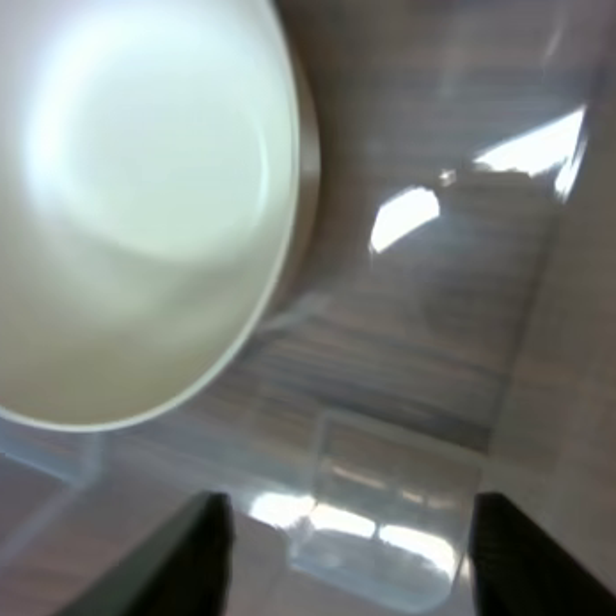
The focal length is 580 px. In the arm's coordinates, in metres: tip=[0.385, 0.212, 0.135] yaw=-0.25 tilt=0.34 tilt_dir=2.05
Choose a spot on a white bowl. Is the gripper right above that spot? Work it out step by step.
White bowl: at (55, 134)
Going straight down, the gripper lands at: (425, 345)
Offset right in the picture: about -0.155 m
Offset up in the picture: about 0.084 m
Picture right, in the arm's axes = (cos(yaw), sin(yaw)) = (cos(-0.25), sin(-0.25)) = (0.969, -0.247)
Picture up, in the arm's axes = (-sin(yaw), cos(yaw)) = (0.247, 0.969)
Move = offset right * picture right + offset up * picture up = -0.155 * (0.969, -0.247) + 0.084 * (0.247, 0.969) = (-0.129, 0.120) m
Target = tip + move = (0.385, 0.212) + (-0.129, 0.120) = (0.256, 0.332) m
Distance to move = sqrt((-0.129)^2 + 0.120^2) = 0.176 m
Lined up (within 0.02 m)? 0.176 >= 0.02, so no
